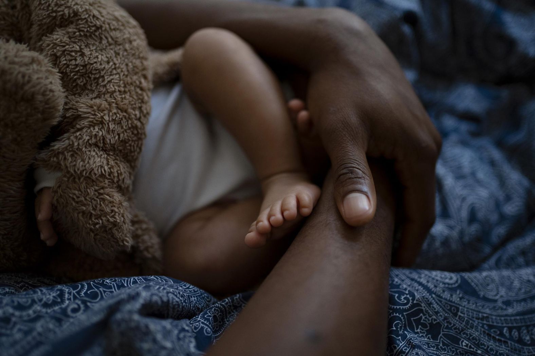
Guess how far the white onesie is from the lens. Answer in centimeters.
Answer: The depth is 27.6 cm.
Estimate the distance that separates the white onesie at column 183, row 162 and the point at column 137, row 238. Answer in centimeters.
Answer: Approximately 5.7 cm.
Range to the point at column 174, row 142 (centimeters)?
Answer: Close to 27.5 cm.
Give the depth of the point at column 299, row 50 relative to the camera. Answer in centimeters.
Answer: Roughly 27.5 cm from the viewpoint.
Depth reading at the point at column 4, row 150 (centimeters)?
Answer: Around 19.7 cm.
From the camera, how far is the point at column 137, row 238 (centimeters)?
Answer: I'd say 24.1 cm.
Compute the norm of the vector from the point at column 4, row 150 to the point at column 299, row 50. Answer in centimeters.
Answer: About 16.8 cm, straight-line.
